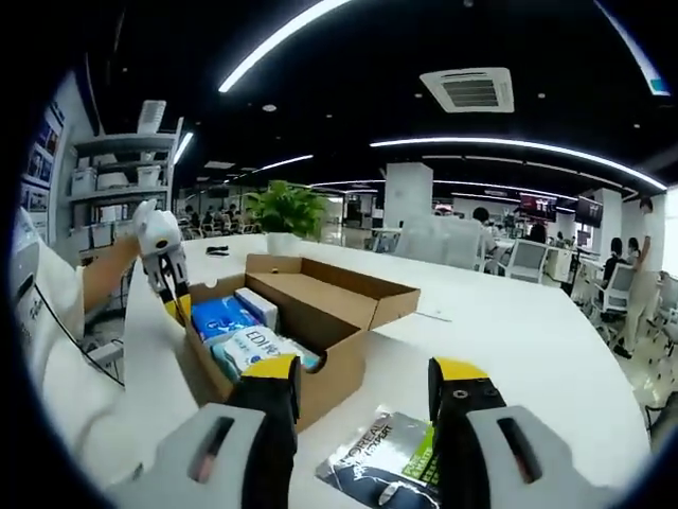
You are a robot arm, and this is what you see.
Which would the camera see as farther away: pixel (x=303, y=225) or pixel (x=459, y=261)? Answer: Pixel (x=459, y=261)
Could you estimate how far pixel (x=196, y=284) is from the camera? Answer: ~32.2 centimetres
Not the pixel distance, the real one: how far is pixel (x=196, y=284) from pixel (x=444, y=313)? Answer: ~53.5 centimetres
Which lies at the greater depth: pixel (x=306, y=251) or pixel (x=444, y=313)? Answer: Pixel (x=306, y=251)
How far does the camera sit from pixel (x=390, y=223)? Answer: ~570.3 centimetres
